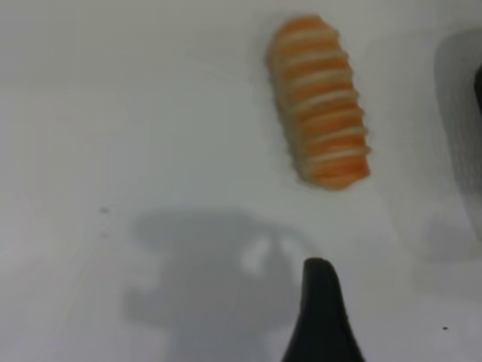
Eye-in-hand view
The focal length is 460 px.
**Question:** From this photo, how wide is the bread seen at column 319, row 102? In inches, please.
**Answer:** Around 2.7in.

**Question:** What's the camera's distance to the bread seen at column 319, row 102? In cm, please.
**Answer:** Around 36.6cm.

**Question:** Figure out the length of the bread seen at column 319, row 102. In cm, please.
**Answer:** Around 14.8cm.

